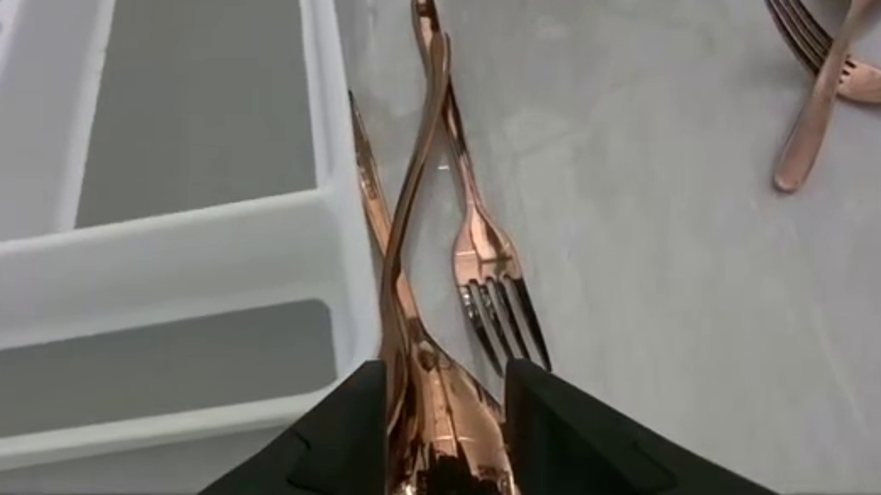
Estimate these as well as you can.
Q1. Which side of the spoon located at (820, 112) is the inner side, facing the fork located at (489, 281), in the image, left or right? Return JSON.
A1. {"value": "left"}

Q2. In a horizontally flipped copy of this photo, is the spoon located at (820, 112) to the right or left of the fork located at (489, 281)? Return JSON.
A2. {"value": "left"}

